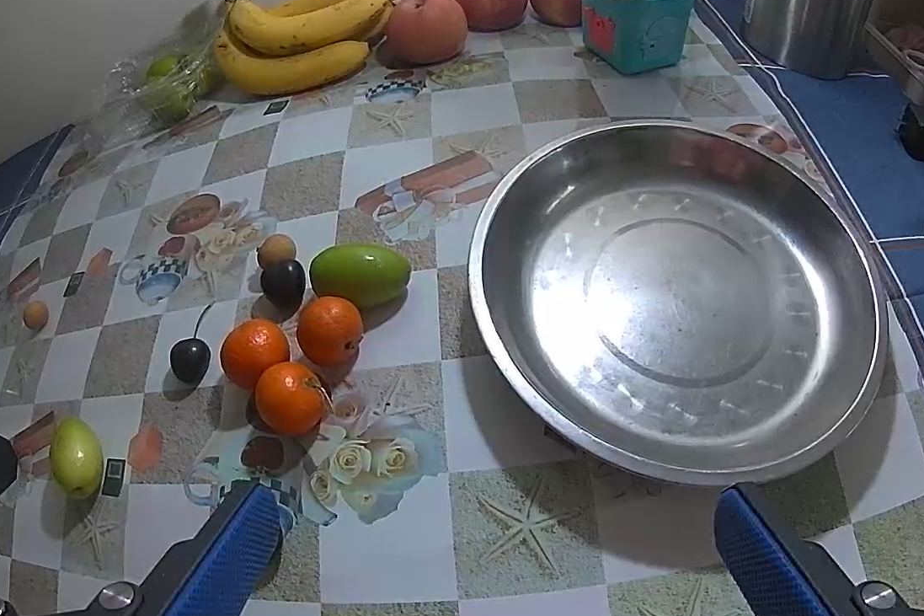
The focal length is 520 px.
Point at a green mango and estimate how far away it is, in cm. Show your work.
Location: (359, 275)
Opposite edges: (360, 243), (360, 310)
Apparent size = 310 − 243 = 67 px
Physical size ≈ 3.8 cm
Distance from the camera = focal length × physical size / apparent size = 520 × 3.8 / 67 = 29.5 cm
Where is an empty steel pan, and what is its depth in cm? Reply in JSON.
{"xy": [673, 298], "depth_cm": 28.3}
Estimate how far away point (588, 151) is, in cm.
31.2
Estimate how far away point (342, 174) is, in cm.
35.5
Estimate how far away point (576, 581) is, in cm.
21.4
